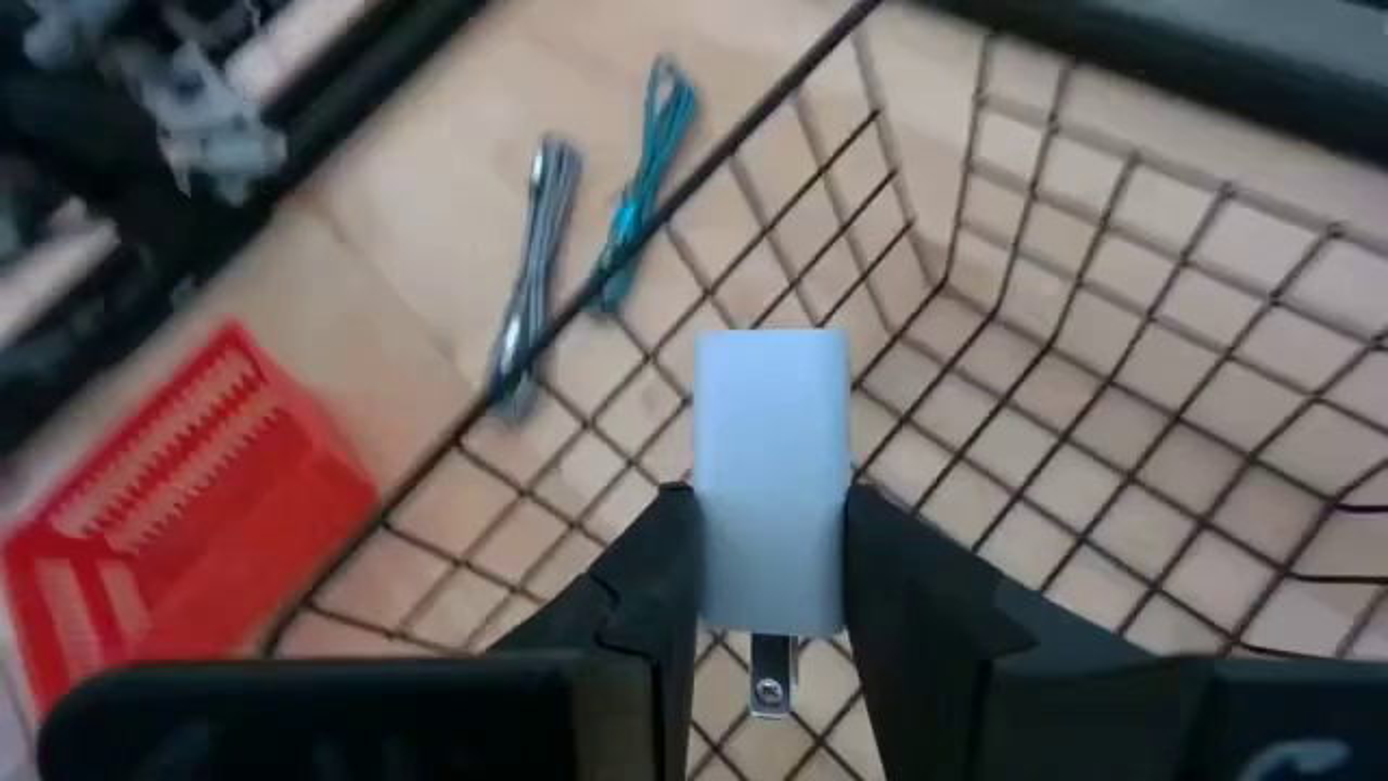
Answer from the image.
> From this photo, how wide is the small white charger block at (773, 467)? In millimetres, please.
22
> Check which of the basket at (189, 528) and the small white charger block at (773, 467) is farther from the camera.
basket
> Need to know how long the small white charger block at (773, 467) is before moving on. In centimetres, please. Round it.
4
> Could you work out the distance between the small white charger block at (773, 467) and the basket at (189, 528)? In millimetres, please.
390
